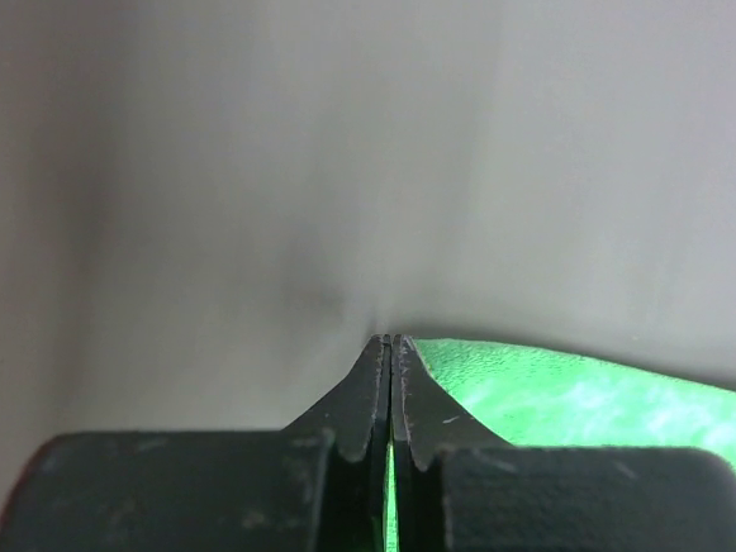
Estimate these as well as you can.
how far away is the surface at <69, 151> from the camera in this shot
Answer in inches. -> approx. 5.2 inches
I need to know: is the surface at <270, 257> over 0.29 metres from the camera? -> no
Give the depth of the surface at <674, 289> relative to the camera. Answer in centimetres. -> approx. 24.2 centimetres
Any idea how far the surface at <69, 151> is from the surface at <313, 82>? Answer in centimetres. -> approx. 7.1 centimetres
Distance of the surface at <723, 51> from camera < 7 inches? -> no
